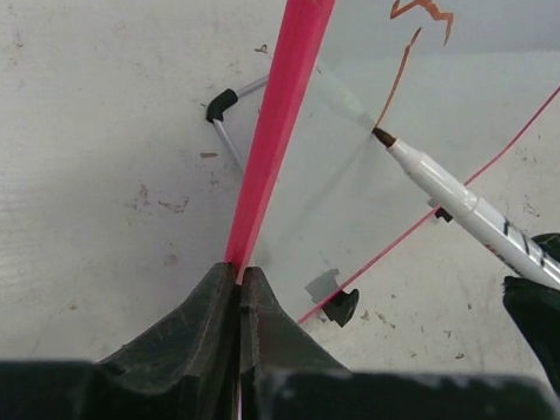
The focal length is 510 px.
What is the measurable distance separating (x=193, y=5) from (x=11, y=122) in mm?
143

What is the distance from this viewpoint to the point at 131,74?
1.002 ft

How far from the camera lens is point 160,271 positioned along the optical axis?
0.299m

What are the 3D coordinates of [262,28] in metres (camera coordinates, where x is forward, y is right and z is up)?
(0.366, -0.013, 0.129)

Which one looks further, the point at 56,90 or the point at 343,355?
the point at 343,355

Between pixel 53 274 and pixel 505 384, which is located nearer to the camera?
pixel 505 384

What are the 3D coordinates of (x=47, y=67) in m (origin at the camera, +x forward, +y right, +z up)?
(0.278, -0.129, 0.079)

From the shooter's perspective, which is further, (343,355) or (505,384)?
(343,355)

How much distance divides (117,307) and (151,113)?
117 mm

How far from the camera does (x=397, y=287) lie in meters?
0.407

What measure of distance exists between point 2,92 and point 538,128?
0.517 meters

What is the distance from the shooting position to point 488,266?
0.476 meters

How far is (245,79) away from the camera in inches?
13.85

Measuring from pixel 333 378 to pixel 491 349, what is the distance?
48.2 centimetres

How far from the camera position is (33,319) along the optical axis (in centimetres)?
25.7

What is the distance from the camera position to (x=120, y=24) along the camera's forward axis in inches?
12.04

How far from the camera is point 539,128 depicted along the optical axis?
1.838 feet

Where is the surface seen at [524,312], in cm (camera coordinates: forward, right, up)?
(15.2, 7.2, -3.0)

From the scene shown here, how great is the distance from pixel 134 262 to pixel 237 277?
0.170 m

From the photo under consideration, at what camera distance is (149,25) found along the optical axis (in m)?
0.316

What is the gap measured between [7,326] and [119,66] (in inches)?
6.26

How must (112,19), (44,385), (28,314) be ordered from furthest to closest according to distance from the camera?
(112,19)
(28,314)
(44,385)

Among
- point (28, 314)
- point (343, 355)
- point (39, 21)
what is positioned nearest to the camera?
point (28, 314)
